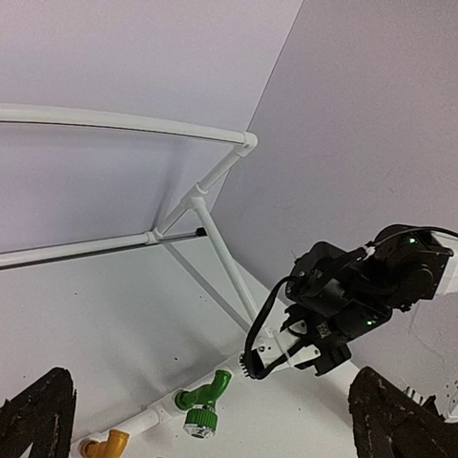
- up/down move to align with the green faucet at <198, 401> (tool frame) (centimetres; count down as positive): +26.0
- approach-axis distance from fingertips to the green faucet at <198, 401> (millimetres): 165
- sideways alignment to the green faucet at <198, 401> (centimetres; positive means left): +2.0
